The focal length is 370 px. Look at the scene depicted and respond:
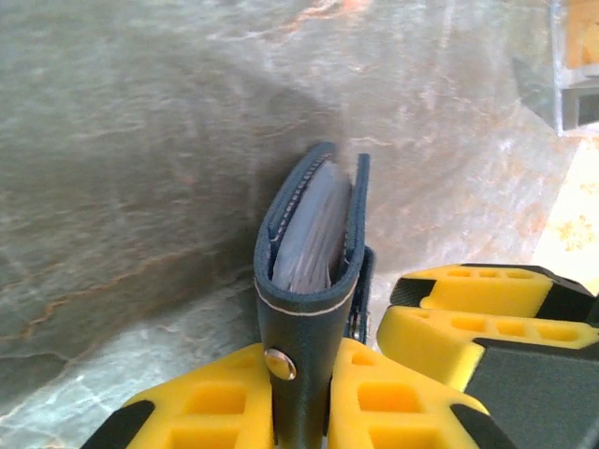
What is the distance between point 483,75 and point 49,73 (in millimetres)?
200

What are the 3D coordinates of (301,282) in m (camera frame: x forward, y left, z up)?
(0.075, -0.001, -0.011)

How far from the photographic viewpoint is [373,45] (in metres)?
0.121

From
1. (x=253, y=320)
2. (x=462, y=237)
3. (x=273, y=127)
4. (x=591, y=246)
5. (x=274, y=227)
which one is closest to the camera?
(x=274, y=227)

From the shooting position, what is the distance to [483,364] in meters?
0.103

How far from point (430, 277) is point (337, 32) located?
0.360ft

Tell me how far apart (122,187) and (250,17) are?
0.049 m

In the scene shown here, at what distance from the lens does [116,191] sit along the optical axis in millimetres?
78

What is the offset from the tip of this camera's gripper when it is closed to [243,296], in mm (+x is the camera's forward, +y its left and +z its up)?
(24, 18, 12)

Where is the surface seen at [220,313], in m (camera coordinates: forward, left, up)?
(0.113, 0.023, -0.027)

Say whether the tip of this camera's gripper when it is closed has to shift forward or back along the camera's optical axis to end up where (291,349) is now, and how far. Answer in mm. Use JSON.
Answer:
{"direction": "back", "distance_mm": 32}

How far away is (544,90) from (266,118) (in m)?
0.287

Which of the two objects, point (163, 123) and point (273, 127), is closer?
point (163, 123)

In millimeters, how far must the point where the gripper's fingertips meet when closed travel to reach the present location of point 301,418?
21

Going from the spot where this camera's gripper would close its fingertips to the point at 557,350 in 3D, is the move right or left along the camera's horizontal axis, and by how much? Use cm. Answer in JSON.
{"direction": "right", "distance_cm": 6.9}

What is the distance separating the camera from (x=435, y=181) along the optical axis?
0.196 meters

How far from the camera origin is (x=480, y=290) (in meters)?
0.157

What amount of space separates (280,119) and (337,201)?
0.029 m

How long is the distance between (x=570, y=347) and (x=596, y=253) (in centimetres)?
56.8

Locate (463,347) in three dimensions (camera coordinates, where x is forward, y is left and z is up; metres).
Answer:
(0.105, -0.048, -0.035)

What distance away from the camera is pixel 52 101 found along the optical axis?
0.211 feet

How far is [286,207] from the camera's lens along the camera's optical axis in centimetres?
8.7

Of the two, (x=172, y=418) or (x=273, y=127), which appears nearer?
(x=172, y=418)

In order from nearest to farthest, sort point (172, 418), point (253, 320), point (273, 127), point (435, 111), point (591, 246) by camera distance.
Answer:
point (172, 418)
point (273, 127)
point (253, 320)
point (435, 111)
point (591, 246)

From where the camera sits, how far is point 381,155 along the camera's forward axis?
14.8 cm

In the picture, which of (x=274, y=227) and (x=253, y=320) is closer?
(x=274, y=227)

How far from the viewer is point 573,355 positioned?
95mm
